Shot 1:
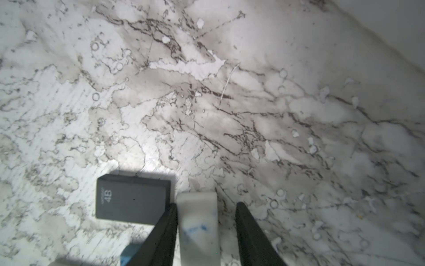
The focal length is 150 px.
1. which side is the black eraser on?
left
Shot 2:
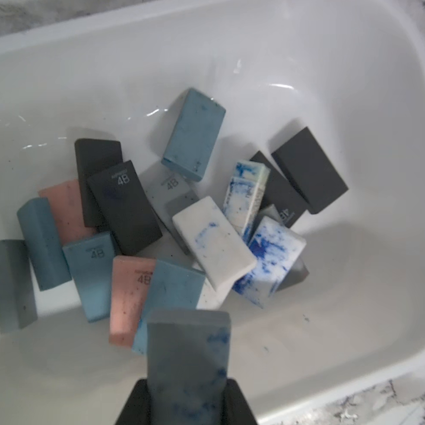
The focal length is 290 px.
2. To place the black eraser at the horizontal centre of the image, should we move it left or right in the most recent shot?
right
